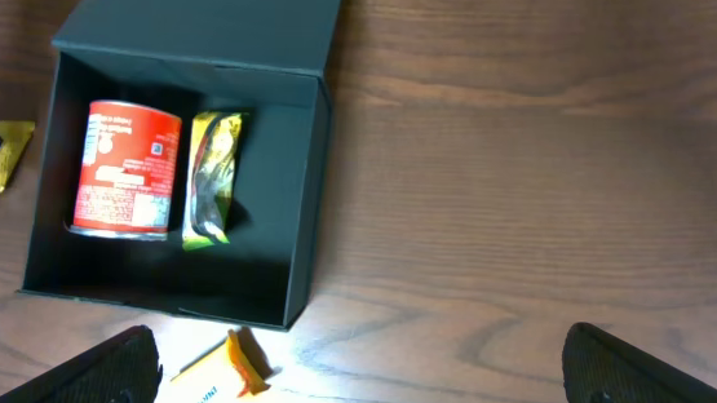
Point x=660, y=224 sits 0.360 meters from the camera.
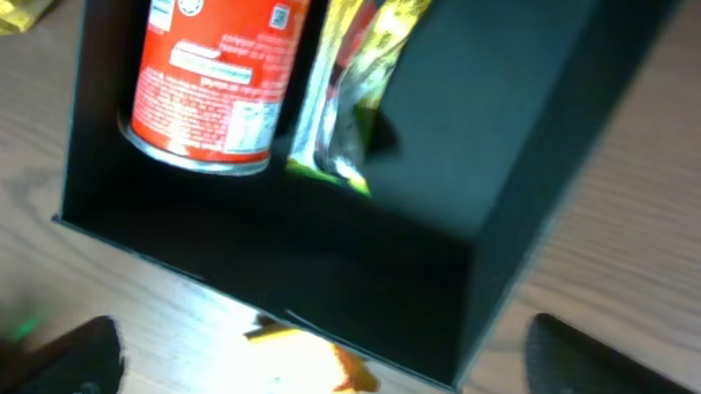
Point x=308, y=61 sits 0.220 meters from the camera.
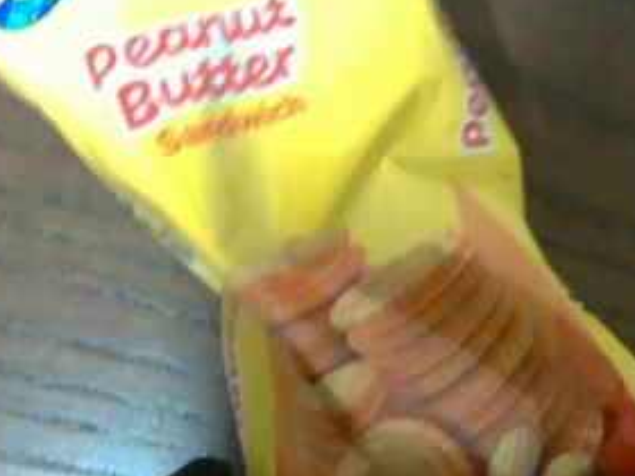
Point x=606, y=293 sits 0.106 meters from the camera.
